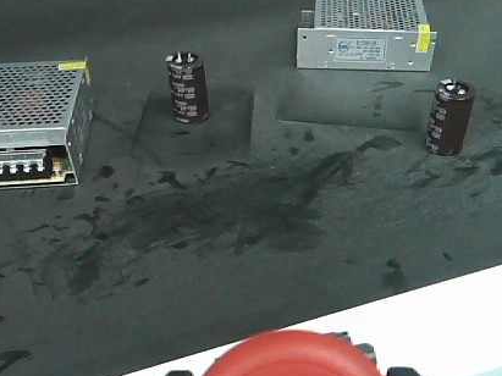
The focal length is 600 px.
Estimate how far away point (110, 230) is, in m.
0.415
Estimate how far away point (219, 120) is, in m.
0.519
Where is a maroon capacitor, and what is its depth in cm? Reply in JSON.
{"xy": [452, 101], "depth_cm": 45.0}
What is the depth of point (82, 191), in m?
0.446
